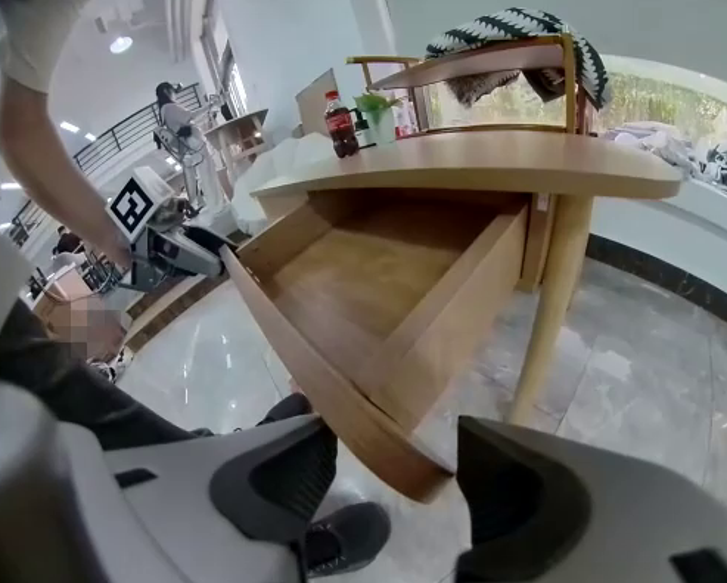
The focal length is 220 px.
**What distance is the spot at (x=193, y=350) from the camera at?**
94.7 centimetres.

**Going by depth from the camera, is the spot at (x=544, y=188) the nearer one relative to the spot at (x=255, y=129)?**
Yep.

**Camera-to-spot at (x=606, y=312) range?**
44.3 centimetres.

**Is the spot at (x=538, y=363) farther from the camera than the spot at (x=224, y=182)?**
Nope.

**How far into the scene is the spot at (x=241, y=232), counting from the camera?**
169.1 centimetres.

